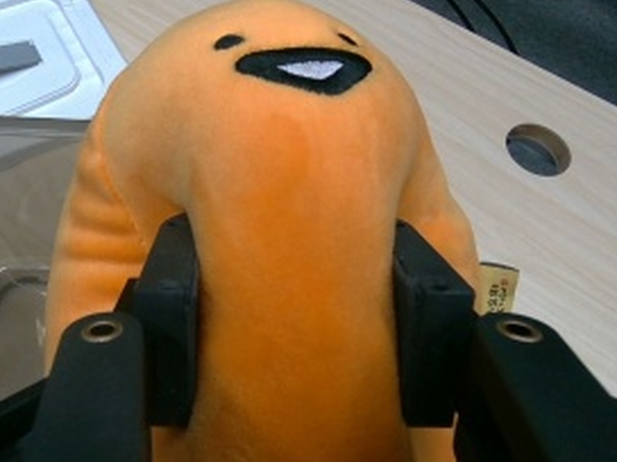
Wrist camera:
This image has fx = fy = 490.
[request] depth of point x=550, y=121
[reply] ~42.5 centimetres.
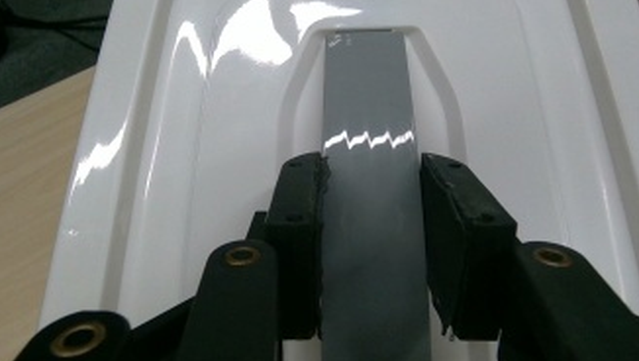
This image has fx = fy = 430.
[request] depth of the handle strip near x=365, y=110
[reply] ~10.2 centimetres.
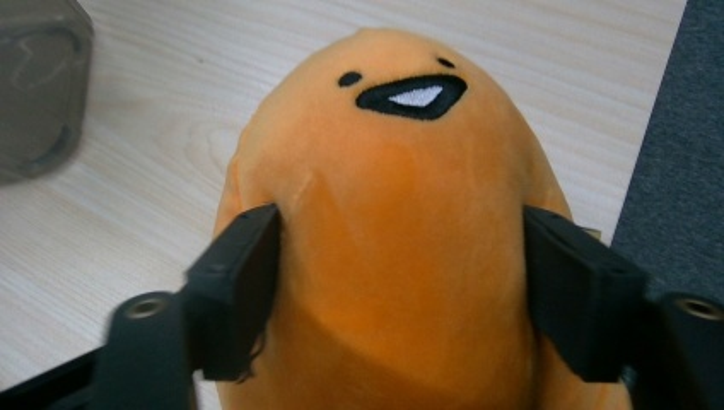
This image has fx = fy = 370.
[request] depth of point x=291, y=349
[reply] ~8.2 centimetres.
